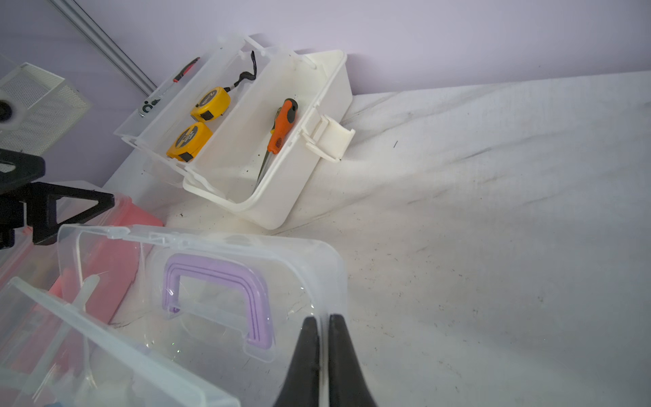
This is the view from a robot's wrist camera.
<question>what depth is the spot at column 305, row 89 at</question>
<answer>around 16.5 in</answer>
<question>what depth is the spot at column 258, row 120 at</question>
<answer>around 14.3 in</answer>
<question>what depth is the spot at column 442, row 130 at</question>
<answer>around 11.8 in</answer>
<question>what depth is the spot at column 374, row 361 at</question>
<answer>around 7.9 in</answer>
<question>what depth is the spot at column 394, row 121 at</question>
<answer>around 13.3 in</answer>
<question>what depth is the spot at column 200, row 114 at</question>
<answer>around 13.9 in</answer>
